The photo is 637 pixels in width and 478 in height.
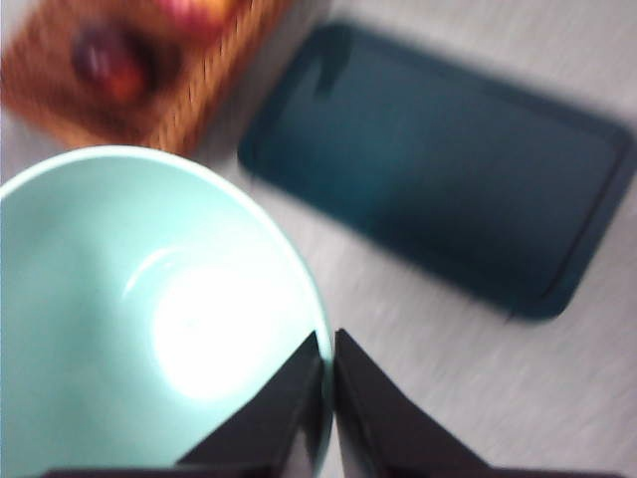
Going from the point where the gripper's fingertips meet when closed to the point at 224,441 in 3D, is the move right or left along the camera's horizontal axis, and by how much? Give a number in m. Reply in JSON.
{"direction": "left", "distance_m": 0.017}

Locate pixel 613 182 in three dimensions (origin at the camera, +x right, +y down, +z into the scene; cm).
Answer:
(19.5, -3.7, 30.6)

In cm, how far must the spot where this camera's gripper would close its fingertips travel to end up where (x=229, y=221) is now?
5.2

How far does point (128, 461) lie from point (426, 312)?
0.212m

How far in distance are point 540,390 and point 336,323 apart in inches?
5.44

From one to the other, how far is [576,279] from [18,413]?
0.303 meters

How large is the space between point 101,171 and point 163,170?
0.019 metres

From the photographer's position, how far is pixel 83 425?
15.3 cm

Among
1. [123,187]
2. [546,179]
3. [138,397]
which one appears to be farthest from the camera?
[546,179]

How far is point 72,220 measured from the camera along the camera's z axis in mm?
146

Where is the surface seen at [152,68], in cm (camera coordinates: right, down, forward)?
(-14.9, -14.6, 38.7)

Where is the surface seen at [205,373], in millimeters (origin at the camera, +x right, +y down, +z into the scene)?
(-44, 50, 164)

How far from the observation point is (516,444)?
0.925 ft

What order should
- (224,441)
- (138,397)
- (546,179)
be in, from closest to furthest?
(224,441), (138,397), (546,179)

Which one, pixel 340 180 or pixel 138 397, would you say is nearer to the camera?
pixel 138 397

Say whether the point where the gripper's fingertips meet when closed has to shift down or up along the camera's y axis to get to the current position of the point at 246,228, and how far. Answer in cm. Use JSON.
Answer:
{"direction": "up", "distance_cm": 3.3}

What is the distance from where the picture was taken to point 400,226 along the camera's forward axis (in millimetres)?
327

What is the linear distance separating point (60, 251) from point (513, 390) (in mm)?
268

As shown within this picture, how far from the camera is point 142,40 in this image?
379mm

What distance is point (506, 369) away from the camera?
11.57 inches

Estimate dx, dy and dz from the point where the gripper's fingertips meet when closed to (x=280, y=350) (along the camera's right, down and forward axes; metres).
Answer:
(-0.017, 0.009, 0.031)

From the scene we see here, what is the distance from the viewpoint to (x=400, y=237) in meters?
0.325

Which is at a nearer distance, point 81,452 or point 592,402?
point 81,452

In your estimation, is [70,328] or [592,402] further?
[592,402]

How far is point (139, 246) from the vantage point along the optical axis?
0.161 metres

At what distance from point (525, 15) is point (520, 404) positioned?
0.290 m

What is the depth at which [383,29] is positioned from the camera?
373 millimetres
